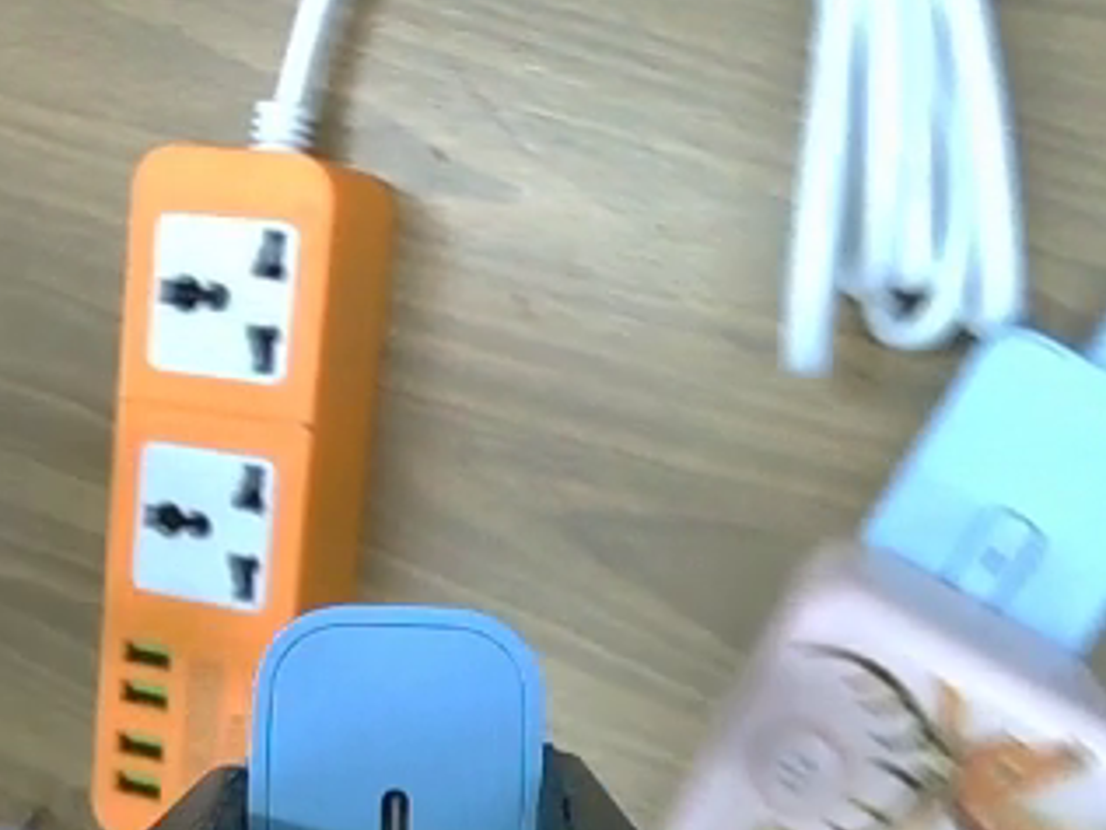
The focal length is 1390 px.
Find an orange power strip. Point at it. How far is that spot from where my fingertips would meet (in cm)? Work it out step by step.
Where the fingertips would meet: at (399, 791), depth ≈ 14.9 cm
Orange power strip: at (257, 285), depth ≈ 29.1 cm
Ahead = object depth - fingertip depth = 29.1 - 14.9 = 14.2 cm
Right of the fingertips ≈ -3.5 cm
Down from the fingertips ≈ -8.8 cm
Distance = sqrt(ahead^2 + right^2 + down^2) = sqrt(14.2^2 + (-3.5)^2 + (-8.8)^2) = 17.1 cm
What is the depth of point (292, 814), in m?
0.129
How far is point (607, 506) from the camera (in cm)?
30.1
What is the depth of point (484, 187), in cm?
30.1
